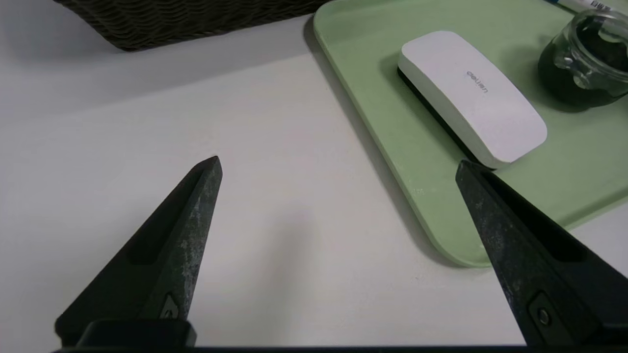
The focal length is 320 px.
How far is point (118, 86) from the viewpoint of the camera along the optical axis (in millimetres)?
258

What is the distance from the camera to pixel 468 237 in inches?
8.82

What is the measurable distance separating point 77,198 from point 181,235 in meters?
0.184

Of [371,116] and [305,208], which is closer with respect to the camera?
[305,208]

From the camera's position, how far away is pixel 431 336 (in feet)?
0.644

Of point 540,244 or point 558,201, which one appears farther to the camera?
point 558,201

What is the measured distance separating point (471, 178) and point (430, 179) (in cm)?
13.4

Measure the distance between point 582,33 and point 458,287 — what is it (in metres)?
0.252

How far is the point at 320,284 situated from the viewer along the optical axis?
205 mm

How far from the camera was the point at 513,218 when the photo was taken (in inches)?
3.48

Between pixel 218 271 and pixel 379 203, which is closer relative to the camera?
pixel 218 271

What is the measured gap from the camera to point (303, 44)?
0.294 meters

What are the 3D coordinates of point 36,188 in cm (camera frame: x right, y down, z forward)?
(-19.2, 0.7, 21.7)

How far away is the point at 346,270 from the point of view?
0.209 m

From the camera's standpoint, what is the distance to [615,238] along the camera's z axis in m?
0.235

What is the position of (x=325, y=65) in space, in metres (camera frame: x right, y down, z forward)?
(0.011, -0.103, 0.285)

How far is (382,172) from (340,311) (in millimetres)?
105
